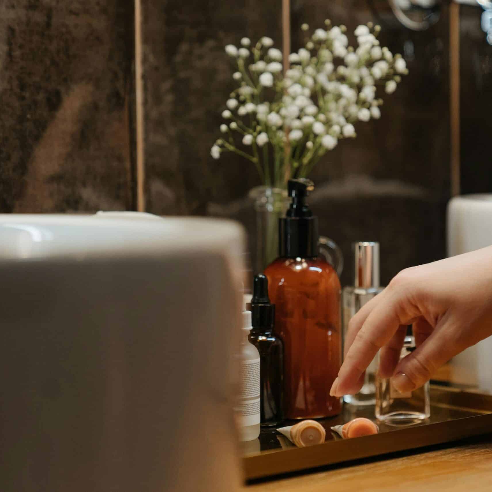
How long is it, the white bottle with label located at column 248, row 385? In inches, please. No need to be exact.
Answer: 4
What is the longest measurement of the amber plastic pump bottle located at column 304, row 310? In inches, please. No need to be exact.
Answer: 7
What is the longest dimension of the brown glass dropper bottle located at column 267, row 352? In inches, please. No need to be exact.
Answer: 4
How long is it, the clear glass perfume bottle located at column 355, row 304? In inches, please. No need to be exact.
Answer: 5
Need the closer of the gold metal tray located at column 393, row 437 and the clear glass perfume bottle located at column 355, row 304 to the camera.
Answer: gold metal tray
